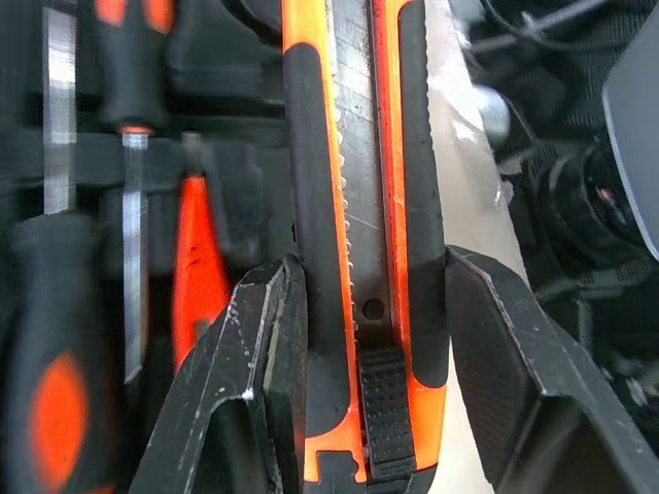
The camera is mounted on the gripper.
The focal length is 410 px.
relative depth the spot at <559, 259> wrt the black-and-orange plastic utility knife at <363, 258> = 21.6 cm
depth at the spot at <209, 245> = 13.7 cm
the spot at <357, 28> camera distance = 10.2 cm
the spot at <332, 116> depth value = 10.0 cm
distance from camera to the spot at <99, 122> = 13.2 cm
